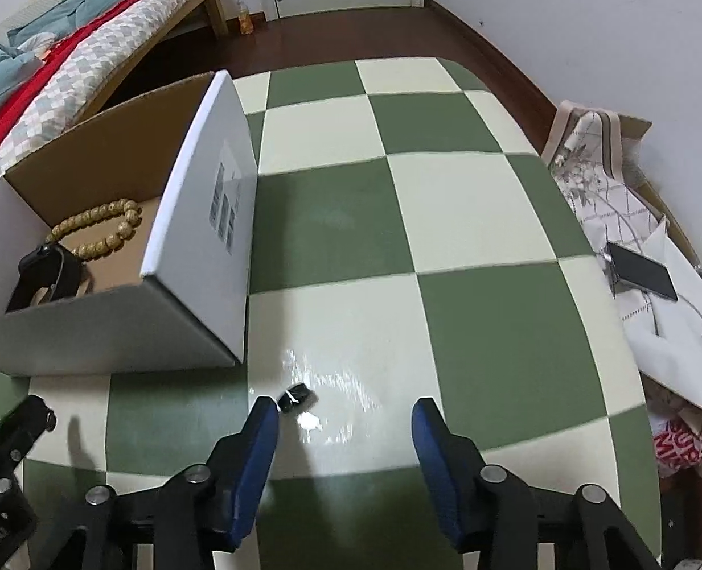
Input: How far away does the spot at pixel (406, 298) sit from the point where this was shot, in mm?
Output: 152 mm
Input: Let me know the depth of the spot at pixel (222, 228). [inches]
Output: 5.1 in
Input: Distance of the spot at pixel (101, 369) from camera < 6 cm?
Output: no
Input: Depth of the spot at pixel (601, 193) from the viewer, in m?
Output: 0.506 m
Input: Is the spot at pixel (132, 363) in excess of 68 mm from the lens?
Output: yes
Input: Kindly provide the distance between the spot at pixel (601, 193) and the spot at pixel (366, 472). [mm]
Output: 642 mm
